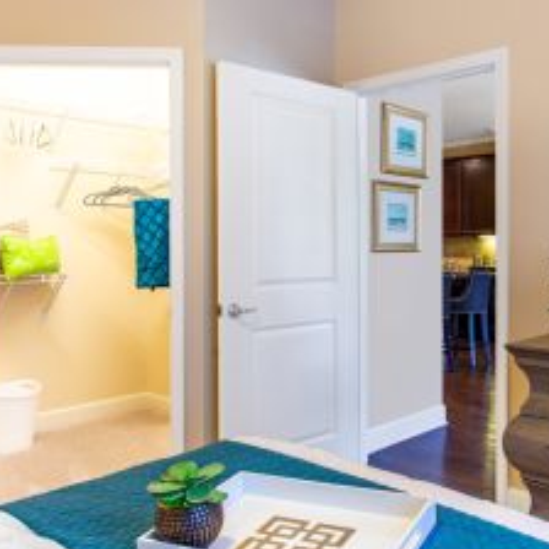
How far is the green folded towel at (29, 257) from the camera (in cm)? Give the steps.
Opposite edges: (0, 257), (61, 257)
Real size ≈ 37.7 cm
Size in the image = 61 - 0 = 61 px
Focal length ≈ 660 px
Distance from the camera = focal length * real size / size in the image = 660 * 37.7 / 61 = 407.9 cm
